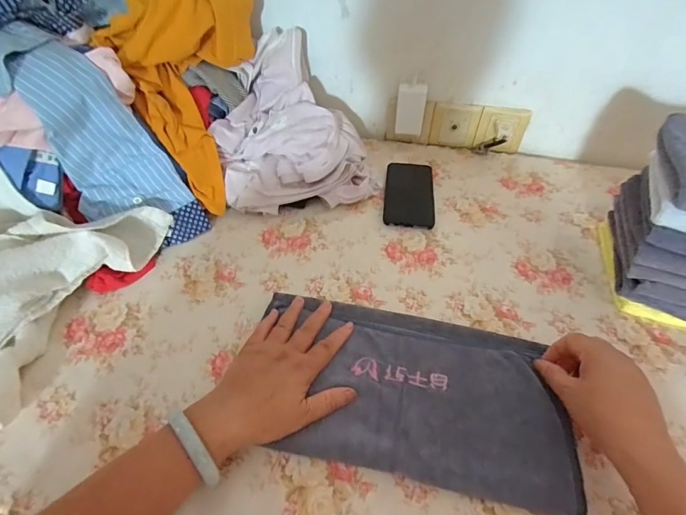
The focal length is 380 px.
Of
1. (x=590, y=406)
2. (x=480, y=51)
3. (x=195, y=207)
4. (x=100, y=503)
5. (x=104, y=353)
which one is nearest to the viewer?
(x=100, y=503)

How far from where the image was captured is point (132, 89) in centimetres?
51.0

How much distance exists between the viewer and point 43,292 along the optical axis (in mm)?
456

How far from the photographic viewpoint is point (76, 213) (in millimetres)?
525

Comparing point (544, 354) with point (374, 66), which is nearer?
point (544, 354)

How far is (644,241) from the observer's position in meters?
0.43

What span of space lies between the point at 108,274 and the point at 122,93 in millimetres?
237

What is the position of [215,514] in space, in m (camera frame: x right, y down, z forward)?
(-0.113, 0.228, 0.341)

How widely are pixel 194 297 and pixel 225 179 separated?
7.65 inches

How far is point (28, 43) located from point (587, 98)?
31.82 inches

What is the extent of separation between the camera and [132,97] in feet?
1.70

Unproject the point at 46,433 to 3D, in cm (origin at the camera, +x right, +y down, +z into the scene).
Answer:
(-29.5, 17.5, 38.2)

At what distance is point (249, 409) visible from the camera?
13.69 inches

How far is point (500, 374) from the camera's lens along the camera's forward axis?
16.37 inches

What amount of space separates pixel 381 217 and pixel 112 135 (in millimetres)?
388

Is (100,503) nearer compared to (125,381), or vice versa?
(100,503)

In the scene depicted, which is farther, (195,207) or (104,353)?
(195,207)

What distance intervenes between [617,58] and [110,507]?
0.85m

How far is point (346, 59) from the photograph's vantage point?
696mm

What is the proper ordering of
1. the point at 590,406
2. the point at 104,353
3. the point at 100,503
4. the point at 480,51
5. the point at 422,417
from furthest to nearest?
the point at 480,51
the point at 104,353
the point at 422,417
the point at 590,406
the point at 100,503

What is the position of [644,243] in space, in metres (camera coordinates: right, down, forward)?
(0.338, -0.016, 0.431)

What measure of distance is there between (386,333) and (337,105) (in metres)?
0.50

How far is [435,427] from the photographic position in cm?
38.1
